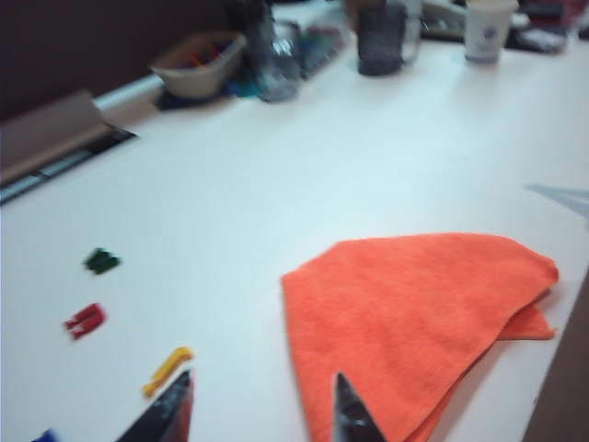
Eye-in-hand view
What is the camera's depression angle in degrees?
40 deg.

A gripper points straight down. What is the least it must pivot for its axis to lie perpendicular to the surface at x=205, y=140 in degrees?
0 deg.

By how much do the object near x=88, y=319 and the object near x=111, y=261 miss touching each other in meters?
0.044 metres.

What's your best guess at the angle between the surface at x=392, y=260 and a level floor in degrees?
3 deg.

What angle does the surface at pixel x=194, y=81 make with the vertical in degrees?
20 deg.

